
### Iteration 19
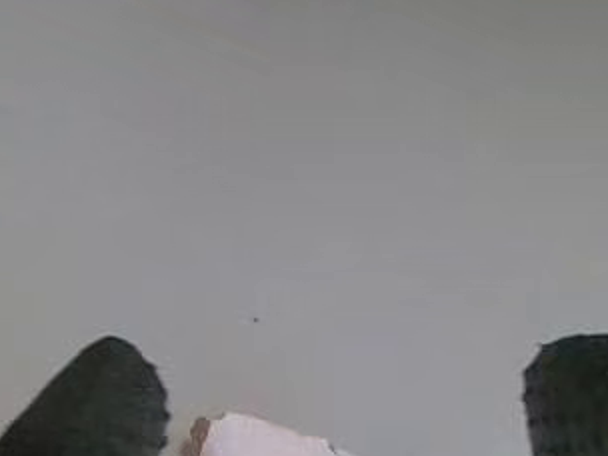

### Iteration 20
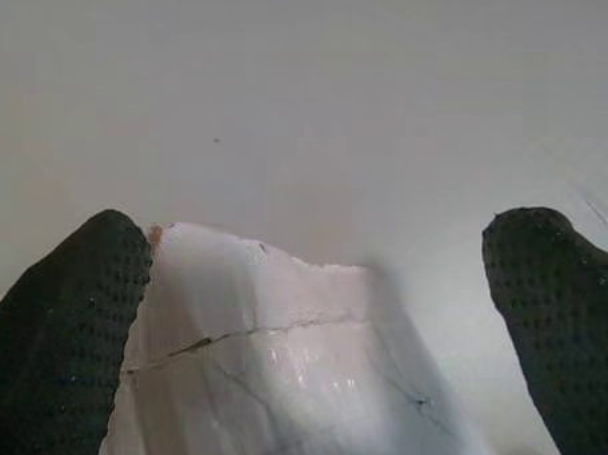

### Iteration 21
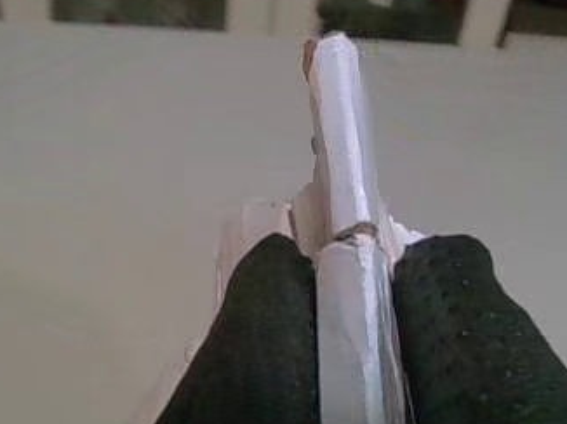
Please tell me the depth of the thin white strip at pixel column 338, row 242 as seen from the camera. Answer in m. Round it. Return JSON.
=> {"result_m": 0.09}
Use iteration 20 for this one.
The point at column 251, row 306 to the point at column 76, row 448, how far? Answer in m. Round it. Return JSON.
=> {"result_m": 0.07}
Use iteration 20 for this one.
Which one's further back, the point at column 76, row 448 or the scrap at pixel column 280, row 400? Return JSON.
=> {"result": "scrap at pixel column 280, row 400"}
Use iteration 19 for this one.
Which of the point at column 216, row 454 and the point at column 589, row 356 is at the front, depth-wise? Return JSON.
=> {"result": "point at column 589, row 356"}
